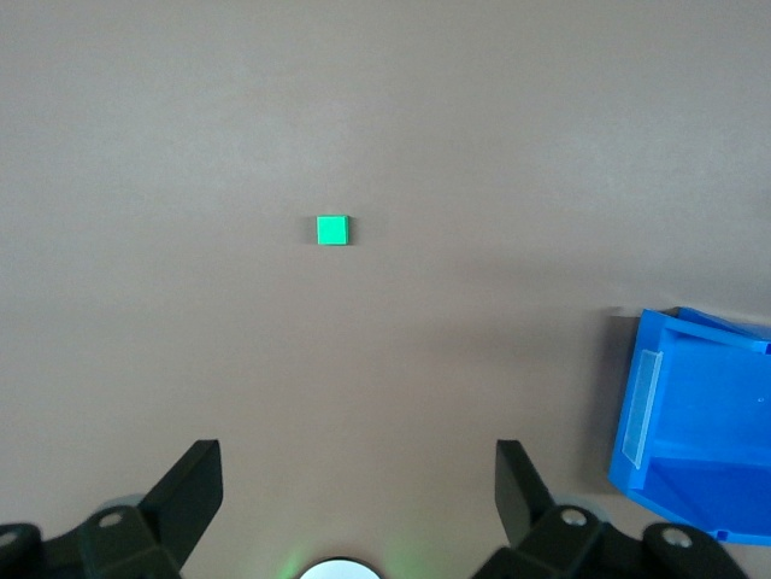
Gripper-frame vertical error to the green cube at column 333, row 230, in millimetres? up 104
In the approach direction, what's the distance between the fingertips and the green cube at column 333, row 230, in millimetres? 420
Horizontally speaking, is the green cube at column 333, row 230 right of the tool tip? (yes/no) no
